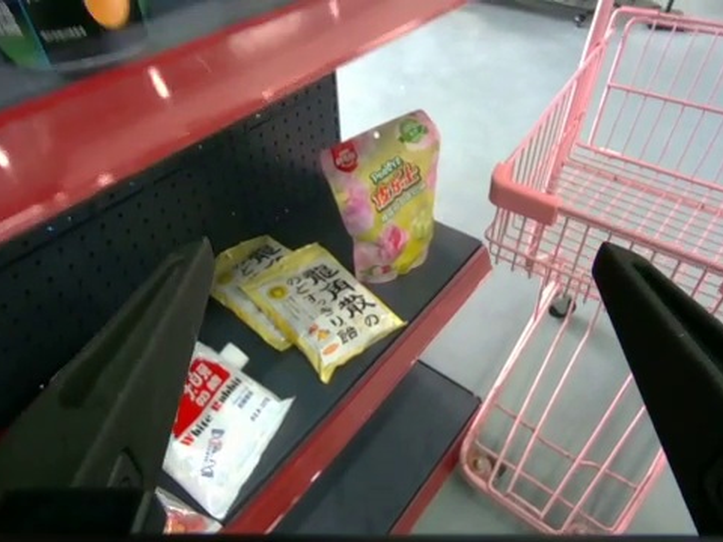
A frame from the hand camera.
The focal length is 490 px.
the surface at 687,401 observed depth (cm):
9.3
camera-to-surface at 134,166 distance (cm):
22.2
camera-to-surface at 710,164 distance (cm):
178.8
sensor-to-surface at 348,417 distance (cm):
56.7
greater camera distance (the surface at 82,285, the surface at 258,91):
surface at 82,285
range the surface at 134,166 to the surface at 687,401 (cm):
22.0
